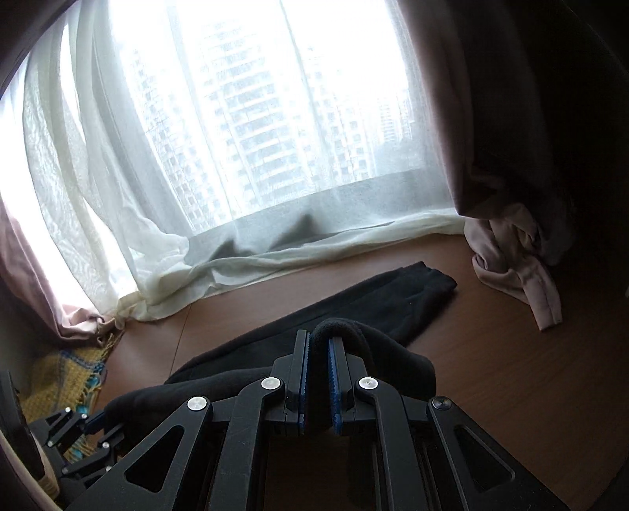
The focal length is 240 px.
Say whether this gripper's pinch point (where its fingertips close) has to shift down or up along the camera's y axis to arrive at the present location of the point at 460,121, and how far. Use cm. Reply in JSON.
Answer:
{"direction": "up", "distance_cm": 23.5}

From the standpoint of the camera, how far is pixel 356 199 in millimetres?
472

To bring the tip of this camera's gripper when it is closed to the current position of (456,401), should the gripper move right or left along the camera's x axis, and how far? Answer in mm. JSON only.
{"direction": "right", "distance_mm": 172}

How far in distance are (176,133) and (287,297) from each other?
39.1 centimetres

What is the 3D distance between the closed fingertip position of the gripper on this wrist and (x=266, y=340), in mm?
238

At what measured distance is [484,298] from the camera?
32.1cm

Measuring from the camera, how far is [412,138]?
15.16 inches

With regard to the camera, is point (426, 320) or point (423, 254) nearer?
point (426, 320)

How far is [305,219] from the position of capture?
531 mm

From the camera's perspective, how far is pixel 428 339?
30.5 cm

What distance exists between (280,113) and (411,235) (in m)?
0.357

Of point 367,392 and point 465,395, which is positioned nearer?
point 367,392

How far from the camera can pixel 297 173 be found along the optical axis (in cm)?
44.5

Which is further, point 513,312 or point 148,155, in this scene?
point 148,155

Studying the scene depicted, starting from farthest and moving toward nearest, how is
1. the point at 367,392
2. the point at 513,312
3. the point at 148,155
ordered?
the point at 148,155, the point at 513,312, the point at 367,392

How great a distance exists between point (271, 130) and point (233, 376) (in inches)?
15.56

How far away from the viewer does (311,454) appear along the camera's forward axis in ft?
0.701

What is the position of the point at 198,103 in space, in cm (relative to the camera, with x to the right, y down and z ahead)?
(-20.6, -29.4, 31.9)

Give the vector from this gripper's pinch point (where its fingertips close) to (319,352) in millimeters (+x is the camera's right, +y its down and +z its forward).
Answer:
(2, 2, -22)

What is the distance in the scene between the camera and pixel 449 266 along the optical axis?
401mm

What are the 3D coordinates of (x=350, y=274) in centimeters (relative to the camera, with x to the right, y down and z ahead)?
(7.1, 1.2, 46.6)

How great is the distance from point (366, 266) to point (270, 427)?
0.428 metres

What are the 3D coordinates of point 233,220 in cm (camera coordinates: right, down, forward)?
(-17.9, -10.8, 50.7)

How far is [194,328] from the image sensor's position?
0.457m

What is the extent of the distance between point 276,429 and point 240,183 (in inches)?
18.23

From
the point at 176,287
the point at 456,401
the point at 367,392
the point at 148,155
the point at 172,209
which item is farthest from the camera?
the point at 176,287

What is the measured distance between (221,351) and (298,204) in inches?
13.01
